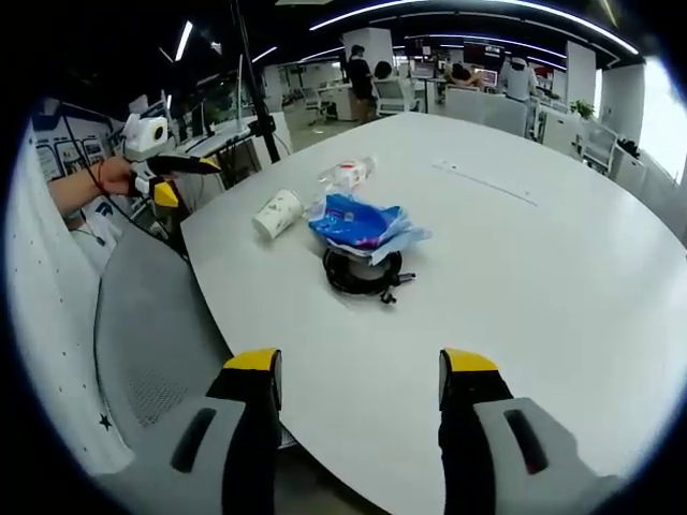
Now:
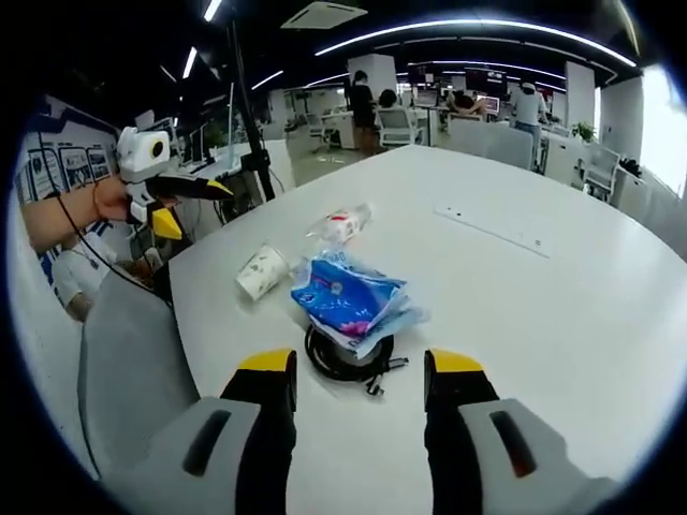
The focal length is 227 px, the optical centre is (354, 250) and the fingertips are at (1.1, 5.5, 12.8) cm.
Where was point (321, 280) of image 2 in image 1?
[335, 212]
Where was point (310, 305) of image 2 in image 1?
[327, 231]
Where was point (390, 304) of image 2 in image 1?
[396, 222]
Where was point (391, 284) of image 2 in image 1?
[396, 207]
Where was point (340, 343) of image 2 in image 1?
[356, 254]
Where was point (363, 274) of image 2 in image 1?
[372, 204]
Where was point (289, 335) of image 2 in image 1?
[306, 263]
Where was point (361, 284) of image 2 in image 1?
[370, 211]
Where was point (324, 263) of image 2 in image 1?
[338, 196]
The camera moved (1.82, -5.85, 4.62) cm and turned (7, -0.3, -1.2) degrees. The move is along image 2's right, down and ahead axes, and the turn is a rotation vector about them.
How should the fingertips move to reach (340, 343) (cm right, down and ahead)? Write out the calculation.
In image 1: (356, 254)
Lens distortion: too large to triangulate
Depth: about 22.0 cm
Right of the camera: about -1.4 cm
Down from the camera: about 9.6 cm
From the fingertips = (right, down, depth) - fingertips = (-1.4, 9.6, 22.0) - (1.1, 5.5, 12.8) = (-2.5, 4.1, 9.2) cm
Between the fingers? no
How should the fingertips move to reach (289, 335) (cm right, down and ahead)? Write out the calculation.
In image 1: (306, 263)
Lens distortion: too large to triangulate
Depth: about 28.9 cm
Right of the camera: about -9.0 cm
Down from the camera: about 11.7 cm
From the fingertips = (right, down, depth) - fingertips = (-9.0, 11.7, 28.9) - (1.1, 5.5, 12.8) = (-10.1, 6.2, 16.1) cm
Between the fingers? no
